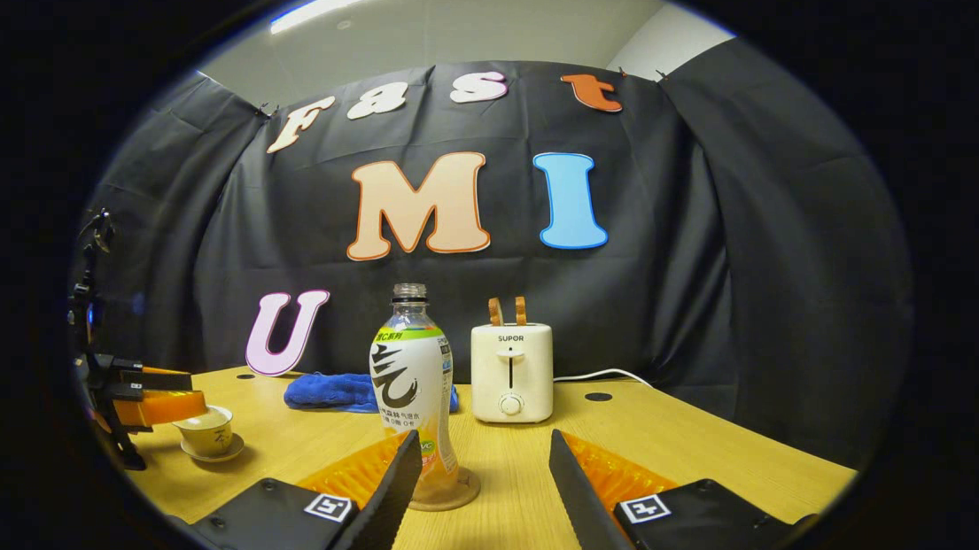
Is the white toaster small enough across to fit a 0.067 meters opening?
Nope.
camera to the white toaster distance pls
Answer in m.
Estimated at 0.396 meters.
